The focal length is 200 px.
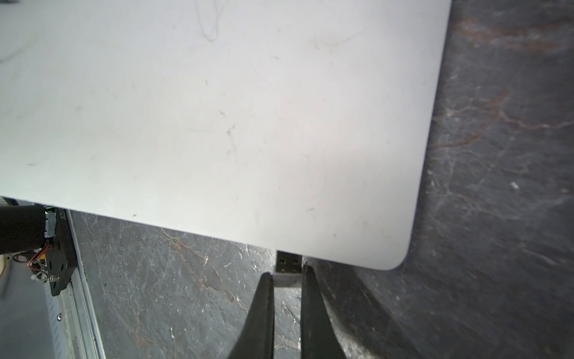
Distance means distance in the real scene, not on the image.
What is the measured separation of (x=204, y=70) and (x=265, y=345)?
9.6 centimetres

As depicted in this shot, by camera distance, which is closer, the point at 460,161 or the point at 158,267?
the point at 460,161

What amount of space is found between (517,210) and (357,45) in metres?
0.083

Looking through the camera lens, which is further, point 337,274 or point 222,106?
point 337,274

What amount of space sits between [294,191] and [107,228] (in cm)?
27.0

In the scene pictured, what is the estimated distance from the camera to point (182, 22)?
8.3 centimetres

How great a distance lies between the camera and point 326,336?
6.0 centimetres

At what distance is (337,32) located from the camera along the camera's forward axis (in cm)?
7.9

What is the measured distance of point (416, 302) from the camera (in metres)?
0.087

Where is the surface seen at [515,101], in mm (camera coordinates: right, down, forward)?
(89, -26, 76)

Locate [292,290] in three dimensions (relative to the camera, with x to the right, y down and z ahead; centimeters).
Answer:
(0.6, 6.3, 11.5)

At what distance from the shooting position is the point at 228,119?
8.3 cm

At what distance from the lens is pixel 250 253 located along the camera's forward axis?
0.132 meters

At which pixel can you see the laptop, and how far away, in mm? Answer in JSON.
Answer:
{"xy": [217, 124], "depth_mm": 83}

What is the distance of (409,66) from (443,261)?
7.5 cm

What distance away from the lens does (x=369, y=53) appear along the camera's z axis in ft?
0.258

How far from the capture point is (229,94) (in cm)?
8.2

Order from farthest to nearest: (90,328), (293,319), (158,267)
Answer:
(90,328), (158,267), (293,319)
